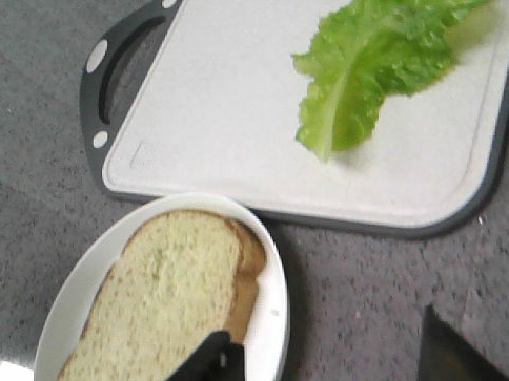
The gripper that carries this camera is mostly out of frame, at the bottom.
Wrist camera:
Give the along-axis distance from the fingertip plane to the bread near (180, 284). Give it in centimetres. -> around 18.3 centimetres
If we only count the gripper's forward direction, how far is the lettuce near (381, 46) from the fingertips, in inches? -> around 9.9 inches
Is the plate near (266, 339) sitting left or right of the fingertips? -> left
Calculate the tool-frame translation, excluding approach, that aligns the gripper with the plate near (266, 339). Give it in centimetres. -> 3.3 centimetres left; 9.1 centimetres down
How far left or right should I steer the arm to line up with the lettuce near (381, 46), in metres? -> 0.035 metres right
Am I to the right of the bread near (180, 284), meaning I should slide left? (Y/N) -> Y
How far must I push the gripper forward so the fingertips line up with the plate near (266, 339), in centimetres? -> around 14.9 centimetres
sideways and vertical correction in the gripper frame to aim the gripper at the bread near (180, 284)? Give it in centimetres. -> 8.8 centimetres left; 7.5 centimetres down
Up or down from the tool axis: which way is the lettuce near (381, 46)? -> up
